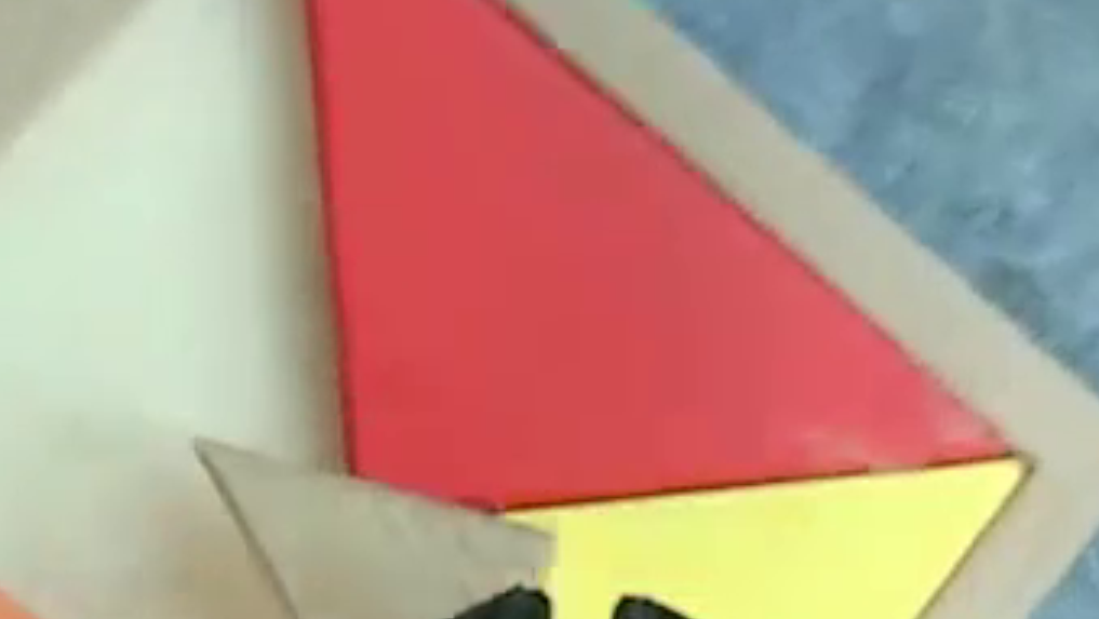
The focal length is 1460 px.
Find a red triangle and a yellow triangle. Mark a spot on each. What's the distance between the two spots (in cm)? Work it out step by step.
Red triangle: pixel (568, 325), depth ≈ 14.6 cm
Yellow triangle: pixel (815, 572), depth ≈ 14.9 cm
Gap across the image ≈ 3.5 cm
Depth gap = 14.9 - 14.6 = 0.3 cm
Distance = sqrt(gap across the image^2 + depth gap^2) = sqrt(3.5^2 + 0.3^2) = 3.5 cm
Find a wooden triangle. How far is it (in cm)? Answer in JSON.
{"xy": [338, 568], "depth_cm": 13.8}
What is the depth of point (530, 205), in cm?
14.7
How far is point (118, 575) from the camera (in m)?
0.143
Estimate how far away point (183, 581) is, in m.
0.144
